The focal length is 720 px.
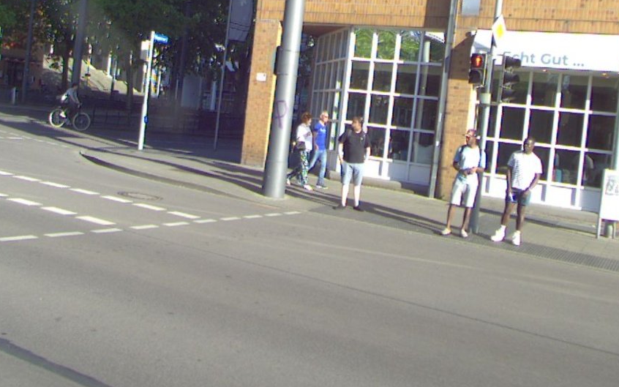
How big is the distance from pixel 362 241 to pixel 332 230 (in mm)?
824

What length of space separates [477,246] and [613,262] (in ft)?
6.91

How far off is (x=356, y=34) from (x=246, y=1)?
29.5ft

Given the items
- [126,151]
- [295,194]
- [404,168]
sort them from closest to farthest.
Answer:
[295,194] → [404,168] → [126,151]

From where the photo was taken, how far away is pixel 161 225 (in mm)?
9775

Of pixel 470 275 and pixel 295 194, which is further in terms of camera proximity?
pixel 295 194

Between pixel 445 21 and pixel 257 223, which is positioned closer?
pixel 257 223

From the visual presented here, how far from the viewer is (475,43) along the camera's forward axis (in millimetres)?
16442

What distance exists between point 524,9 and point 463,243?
6.59 metres

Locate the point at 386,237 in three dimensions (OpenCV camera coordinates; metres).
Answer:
(1.21, 0.65, 11.75)

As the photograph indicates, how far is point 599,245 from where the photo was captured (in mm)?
13265

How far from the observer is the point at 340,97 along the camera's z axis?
1930cm

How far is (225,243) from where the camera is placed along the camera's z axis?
30.0 feet

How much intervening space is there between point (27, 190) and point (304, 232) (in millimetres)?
4404

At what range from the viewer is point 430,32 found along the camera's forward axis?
17524 millimetres

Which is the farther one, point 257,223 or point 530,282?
point 257,223

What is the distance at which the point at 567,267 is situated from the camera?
1125cm

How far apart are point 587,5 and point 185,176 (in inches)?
369

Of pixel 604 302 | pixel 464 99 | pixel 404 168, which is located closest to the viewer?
pixel 604 302

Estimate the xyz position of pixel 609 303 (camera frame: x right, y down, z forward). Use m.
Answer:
(3.45, 1.20, 8.79)

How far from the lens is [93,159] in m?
17.6

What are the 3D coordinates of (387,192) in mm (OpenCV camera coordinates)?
(1816, -53, 17381)

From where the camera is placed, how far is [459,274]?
363 inches
